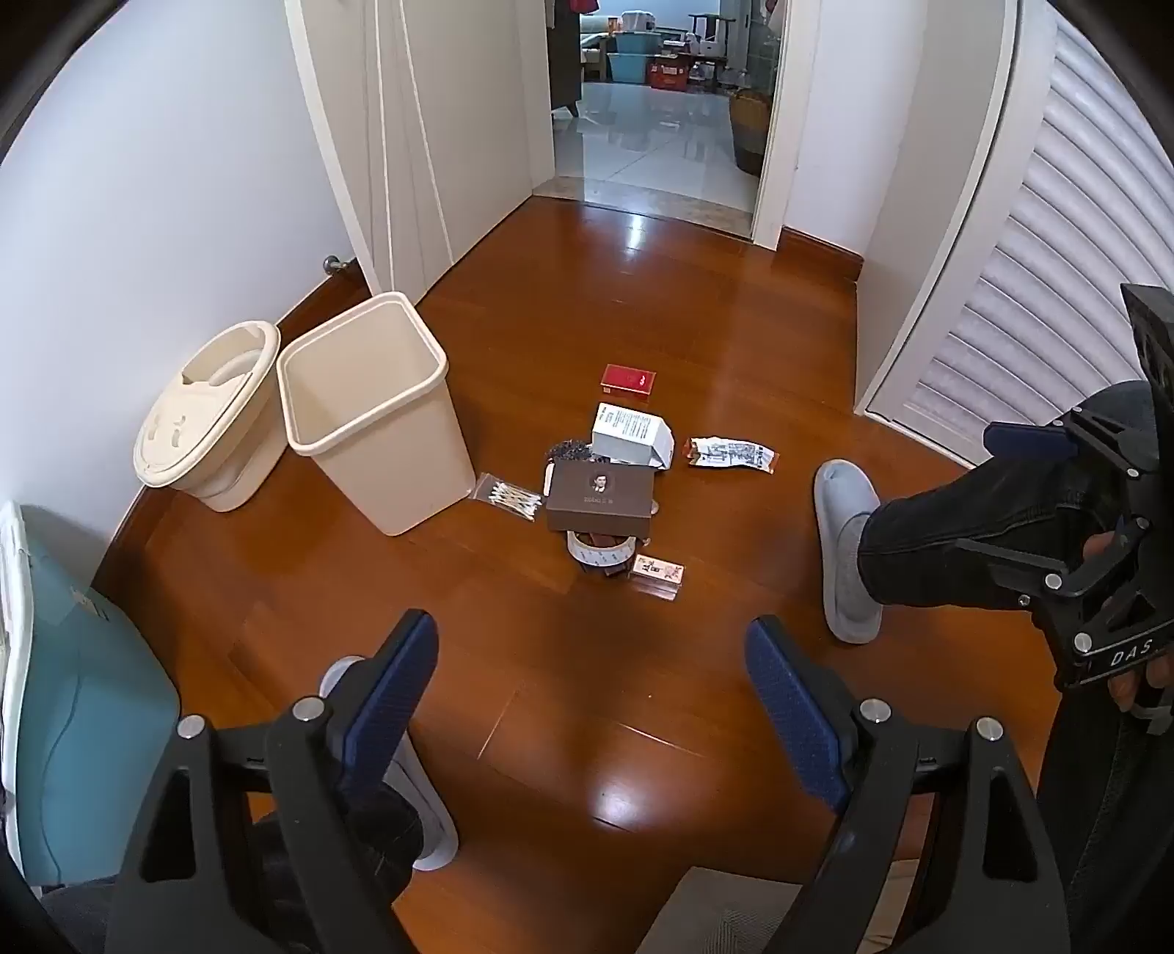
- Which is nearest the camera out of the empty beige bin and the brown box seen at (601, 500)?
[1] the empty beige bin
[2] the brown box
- 1
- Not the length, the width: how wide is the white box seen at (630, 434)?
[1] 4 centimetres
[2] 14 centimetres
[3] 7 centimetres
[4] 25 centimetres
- 3
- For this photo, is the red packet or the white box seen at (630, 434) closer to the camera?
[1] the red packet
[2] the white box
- 2
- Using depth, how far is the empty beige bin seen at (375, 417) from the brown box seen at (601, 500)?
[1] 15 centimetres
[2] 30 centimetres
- 2
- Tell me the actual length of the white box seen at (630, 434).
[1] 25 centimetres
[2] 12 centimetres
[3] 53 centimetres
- 2
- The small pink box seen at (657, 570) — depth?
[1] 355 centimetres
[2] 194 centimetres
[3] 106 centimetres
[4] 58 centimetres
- 4
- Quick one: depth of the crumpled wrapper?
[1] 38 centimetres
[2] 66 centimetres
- 2
